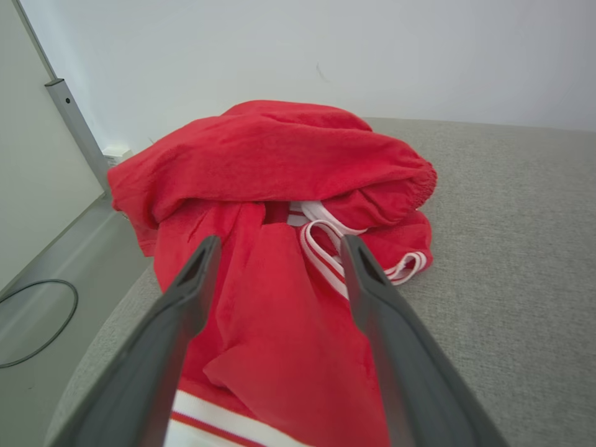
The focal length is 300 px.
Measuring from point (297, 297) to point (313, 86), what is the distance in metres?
0.504

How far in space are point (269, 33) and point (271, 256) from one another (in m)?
0.508

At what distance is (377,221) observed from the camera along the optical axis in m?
0.195

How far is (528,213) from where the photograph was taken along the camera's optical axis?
226 millimetres

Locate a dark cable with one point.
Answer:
(22, 323)

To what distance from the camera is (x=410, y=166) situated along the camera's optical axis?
0.189m

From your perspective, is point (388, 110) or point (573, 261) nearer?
point (573, 261)

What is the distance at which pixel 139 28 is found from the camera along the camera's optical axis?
0.566 m

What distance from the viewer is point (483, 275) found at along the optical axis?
0.192 m

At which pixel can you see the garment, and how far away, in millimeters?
(276, 204), 194 millimeters

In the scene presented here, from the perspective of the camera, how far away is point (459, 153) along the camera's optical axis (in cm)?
30.0

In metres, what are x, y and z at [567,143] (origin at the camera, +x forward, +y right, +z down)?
(0.296, 0.256, -0.076)

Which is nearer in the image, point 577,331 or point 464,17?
point 577,331

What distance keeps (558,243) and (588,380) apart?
0.300ft

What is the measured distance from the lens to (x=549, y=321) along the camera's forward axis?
16.7cm

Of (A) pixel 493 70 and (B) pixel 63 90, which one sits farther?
(B) pixel 63 90

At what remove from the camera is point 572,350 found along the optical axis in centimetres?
15.5

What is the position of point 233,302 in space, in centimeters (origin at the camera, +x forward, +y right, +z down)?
(15.1, -3.3, 4.1)

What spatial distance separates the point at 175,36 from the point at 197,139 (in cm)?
52.6
